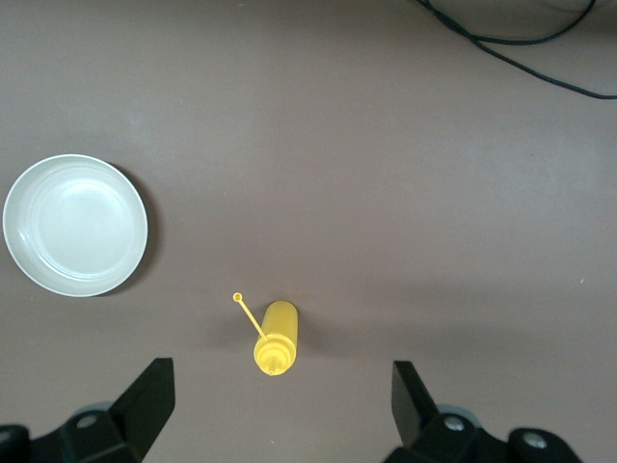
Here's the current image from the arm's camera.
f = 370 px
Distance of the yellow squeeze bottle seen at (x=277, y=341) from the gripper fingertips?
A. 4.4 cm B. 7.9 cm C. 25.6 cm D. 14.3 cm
C
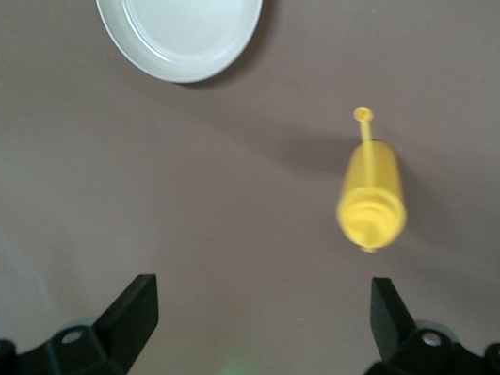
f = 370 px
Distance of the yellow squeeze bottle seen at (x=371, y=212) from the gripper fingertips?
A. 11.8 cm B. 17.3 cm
A
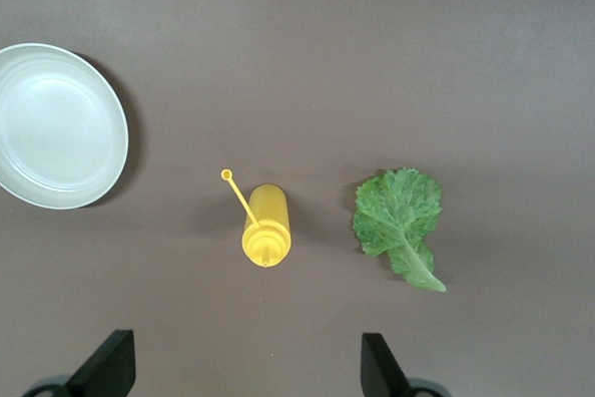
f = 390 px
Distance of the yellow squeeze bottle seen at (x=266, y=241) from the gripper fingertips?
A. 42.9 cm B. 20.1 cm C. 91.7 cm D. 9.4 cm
B
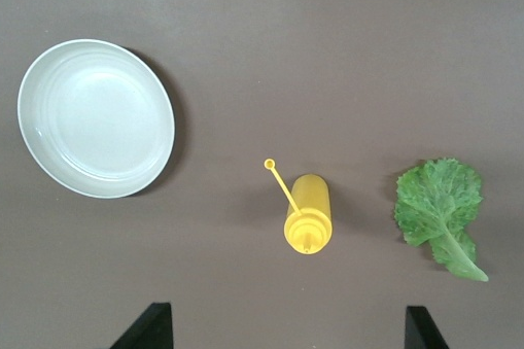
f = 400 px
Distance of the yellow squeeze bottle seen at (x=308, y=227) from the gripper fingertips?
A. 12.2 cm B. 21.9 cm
B
